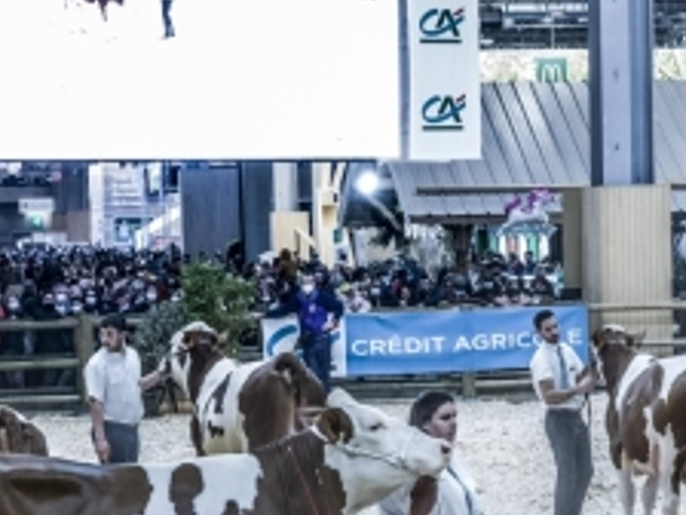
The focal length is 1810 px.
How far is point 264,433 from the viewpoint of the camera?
37.8 ft

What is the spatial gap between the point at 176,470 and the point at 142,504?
23 cm

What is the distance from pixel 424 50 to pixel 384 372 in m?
3.91

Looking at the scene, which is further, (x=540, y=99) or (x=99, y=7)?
(x=540, y=99)

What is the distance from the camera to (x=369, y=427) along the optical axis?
274 inches

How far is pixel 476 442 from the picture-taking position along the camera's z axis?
17979 mm

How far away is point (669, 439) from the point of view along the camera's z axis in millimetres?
11460

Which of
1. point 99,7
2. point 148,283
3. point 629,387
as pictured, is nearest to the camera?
point 629,387

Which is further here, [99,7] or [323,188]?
[323,188]

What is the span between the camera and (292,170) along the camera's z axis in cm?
4204

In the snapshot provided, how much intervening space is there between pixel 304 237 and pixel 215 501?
31446 mm

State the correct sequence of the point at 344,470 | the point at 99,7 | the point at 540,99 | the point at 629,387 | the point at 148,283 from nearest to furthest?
the point at 344,470, the point at 629,387, the point at 99,7, the point at 148,283, the point at 540,99

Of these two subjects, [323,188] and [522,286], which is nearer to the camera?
[522,286]

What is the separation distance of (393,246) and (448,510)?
3188 centimetres

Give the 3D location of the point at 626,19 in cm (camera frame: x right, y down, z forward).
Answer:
(365, -304, 2356)

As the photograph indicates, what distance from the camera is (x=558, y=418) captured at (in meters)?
12.5

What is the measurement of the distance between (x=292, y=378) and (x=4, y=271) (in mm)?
19558

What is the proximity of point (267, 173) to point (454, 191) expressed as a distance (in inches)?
378

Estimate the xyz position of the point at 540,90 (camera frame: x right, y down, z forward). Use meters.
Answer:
(4.01, -3.37, 37.02)

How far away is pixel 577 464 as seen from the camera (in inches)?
495

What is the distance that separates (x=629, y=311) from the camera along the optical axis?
76.8ft

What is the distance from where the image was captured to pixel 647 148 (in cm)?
2368

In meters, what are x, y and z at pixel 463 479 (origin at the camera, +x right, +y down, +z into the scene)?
(0.49, 0.89, 7.21)
